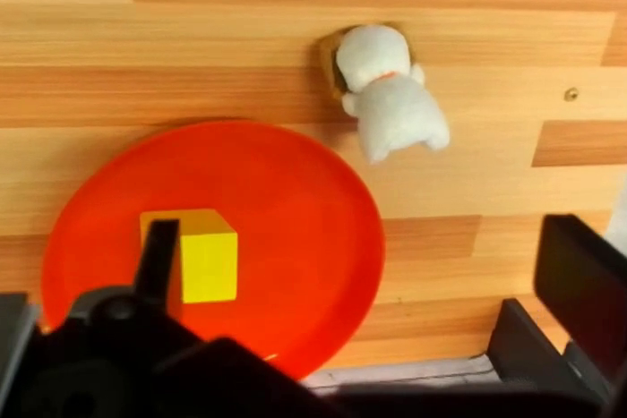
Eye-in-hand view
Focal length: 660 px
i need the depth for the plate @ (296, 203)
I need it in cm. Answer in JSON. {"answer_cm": 37}
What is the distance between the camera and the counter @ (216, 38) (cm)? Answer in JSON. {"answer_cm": 33}
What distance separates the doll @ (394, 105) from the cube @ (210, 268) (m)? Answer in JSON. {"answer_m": 0.12}
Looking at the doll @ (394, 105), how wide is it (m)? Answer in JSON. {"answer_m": 0.05}
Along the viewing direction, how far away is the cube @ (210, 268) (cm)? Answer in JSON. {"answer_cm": 34}
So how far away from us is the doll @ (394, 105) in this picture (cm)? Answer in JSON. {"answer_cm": 32}
